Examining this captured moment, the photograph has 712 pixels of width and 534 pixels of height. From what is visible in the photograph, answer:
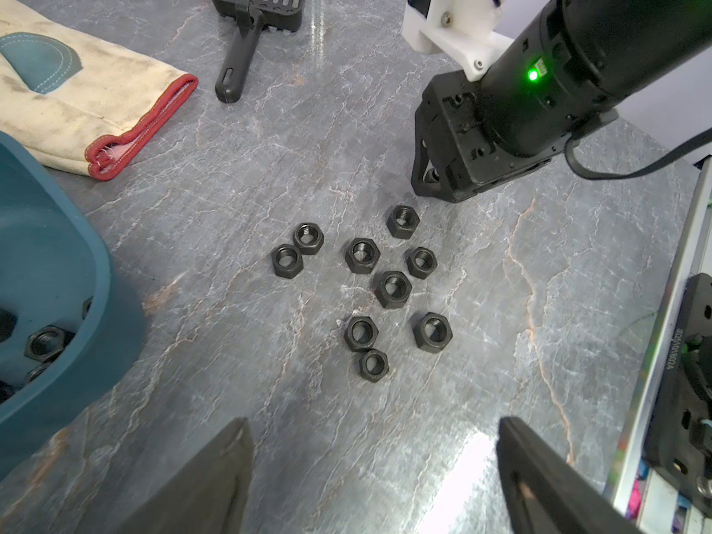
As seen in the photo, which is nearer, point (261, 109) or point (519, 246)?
point (519, 246)

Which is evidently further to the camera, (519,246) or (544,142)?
(519,246)

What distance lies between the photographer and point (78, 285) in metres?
0.200

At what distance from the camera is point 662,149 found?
14.14 inches

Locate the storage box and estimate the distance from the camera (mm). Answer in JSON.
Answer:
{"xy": [100, 295], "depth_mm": 139}

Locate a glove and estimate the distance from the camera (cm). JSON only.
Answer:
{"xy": [32, 106], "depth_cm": 23.6}

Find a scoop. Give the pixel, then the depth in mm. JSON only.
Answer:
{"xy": [241, 60], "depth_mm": 296}

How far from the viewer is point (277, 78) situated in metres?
0.314

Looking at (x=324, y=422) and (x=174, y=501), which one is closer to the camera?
(x=174, y=501)

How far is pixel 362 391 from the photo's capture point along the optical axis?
0.649ft

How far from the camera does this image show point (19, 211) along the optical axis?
0.678 ft

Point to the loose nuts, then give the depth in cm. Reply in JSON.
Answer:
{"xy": [393, 289], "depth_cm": 22.8}

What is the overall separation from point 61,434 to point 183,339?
2.72 inches

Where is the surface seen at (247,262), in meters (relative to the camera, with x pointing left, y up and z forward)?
(0.079, 0.003, 0.225)

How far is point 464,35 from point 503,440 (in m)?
0.188

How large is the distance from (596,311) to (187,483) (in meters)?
0.303

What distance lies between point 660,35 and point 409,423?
20.8 centimetres

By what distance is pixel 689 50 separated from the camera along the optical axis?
9.9 centimetres

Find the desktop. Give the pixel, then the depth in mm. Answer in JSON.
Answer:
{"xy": [217, 175], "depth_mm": 253}

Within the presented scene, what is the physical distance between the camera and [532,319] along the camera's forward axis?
0.236m

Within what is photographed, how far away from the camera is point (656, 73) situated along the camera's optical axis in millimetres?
109

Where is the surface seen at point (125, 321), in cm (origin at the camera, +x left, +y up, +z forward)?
(11.7, -2.6, 15.9)
